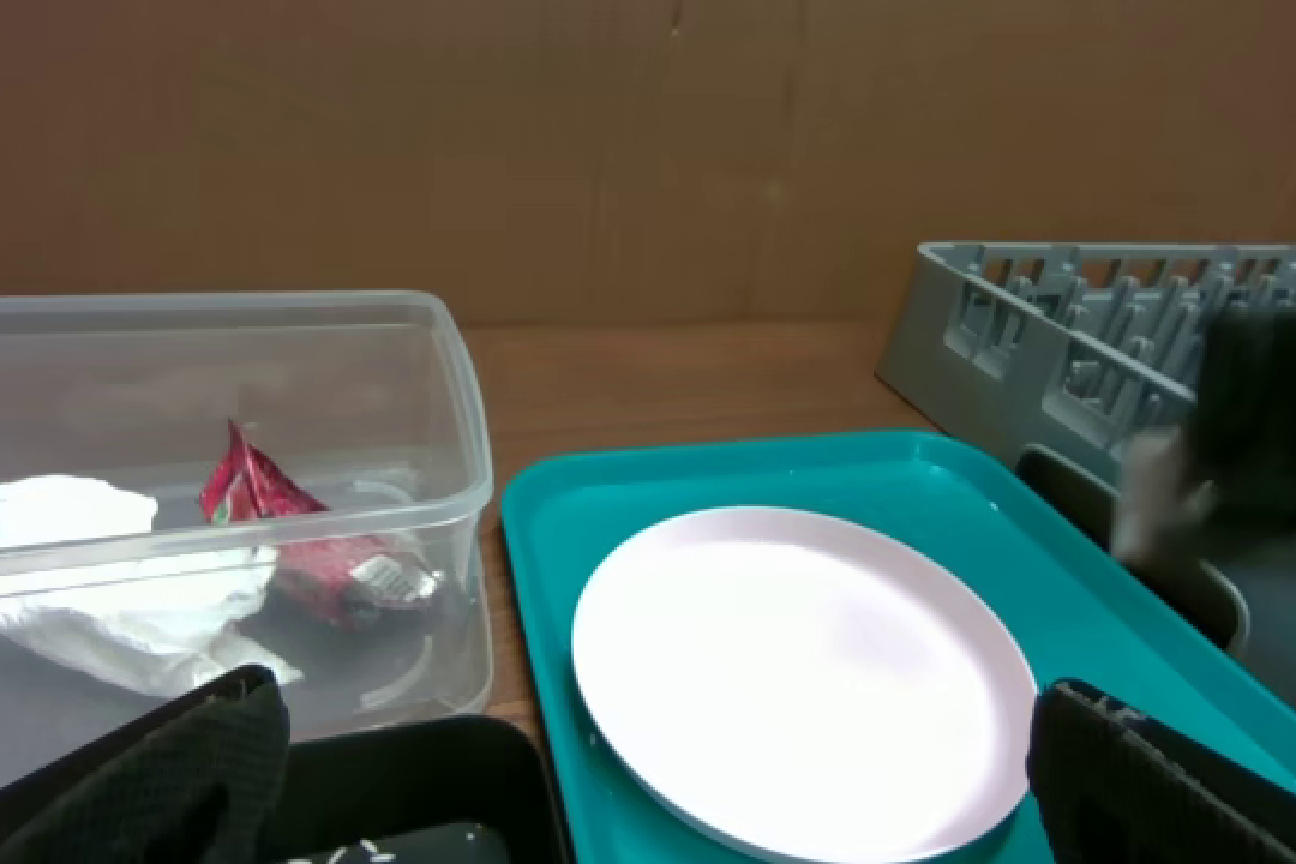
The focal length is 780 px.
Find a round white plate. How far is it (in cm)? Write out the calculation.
Position in the image: (807, 680)
Endpoints: (579, 684), (1033, 684)
Size in the image = 1033 - 579 = 454 px
Physical size ≈ 18.1 cm
Distance from the camera = focal length * physical size / size in the image = 780 * 18.1 / 454 = 31.1 cm
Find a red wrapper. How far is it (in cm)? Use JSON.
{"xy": [354, 577], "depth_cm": 25.0}
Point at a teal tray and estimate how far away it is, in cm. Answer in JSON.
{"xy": [913, 483], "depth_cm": 47.2}
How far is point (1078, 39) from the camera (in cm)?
64.4
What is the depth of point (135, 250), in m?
0.514
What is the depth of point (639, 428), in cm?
50.2
